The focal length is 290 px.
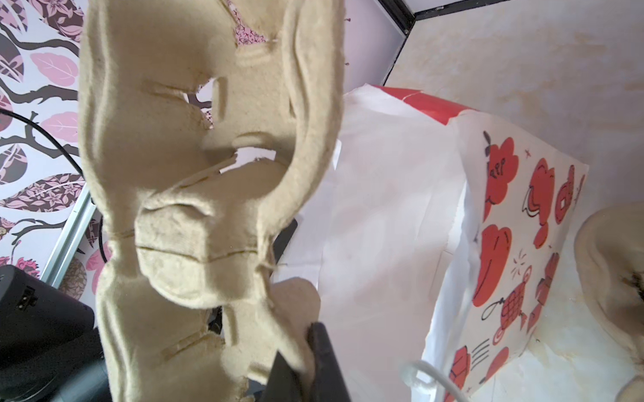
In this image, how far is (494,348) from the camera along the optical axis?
0.882 feet

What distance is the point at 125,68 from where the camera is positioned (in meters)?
0.100

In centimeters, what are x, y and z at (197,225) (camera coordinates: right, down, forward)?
(-3.7, 0.7, 8.3)

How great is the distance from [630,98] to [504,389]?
356 mm

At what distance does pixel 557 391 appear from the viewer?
33.1 cm

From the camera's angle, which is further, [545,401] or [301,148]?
[545,401]

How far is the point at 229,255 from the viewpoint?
0.281 ft

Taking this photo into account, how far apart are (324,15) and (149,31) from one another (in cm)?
7.6

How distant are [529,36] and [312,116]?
577 millimetres

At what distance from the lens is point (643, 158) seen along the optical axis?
33.8 centimetres

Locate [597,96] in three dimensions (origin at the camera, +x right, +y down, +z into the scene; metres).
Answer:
(0.355, -0.127, 0.385)

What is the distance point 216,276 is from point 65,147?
1.755 ft

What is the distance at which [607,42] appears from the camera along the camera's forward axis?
39.6cm

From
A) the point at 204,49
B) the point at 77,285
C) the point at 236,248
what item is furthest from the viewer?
the point at 77,285

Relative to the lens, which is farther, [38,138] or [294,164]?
[38,138]

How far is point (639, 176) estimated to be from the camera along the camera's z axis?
337 millimetres

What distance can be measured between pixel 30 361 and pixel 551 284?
48.1cm

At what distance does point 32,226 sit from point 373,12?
79.1cm

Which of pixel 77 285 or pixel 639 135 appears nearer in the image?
pixel 639 135

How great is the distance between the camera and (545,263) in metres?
0.308

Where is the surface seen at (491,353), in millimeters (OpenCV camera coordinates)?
(143, 120, 264)

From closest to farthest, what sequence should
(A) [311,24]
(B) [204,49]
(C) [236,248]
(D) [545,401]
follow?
(A) [311,24] → (C) [236,248] → (B) [204,49] → (D) [545,401]

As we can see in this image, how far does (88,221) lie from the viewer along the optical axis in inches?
18.41
